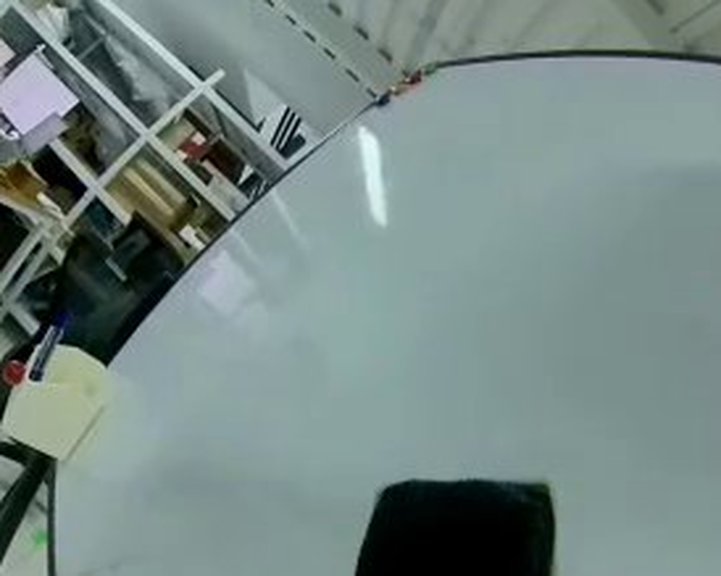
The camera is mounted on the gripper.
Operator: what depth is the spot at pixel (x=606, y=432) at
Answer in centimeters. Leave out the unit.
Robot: 14.7
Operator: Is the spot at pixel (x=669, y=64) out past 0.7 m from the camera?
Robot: Nope.
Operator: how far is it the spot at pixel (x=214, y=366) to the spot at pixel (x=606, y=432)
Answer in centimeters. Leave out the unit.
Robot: 33.1
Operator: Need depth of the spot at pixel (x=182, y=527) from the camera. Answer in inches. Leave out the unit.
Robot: 9.9
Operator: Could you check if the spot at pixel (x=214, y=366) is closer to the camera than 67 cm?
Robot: Yep.
